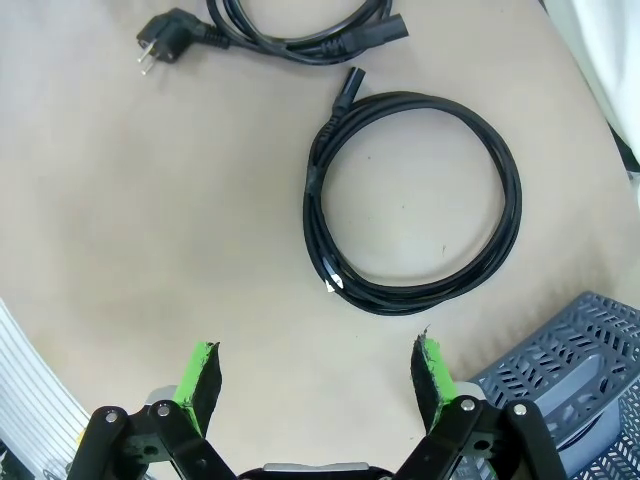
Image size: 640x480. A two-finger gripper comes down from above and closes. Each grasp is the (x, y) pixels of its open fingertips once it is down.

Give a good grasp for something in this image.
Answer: [[277, 165], [363, 174]]

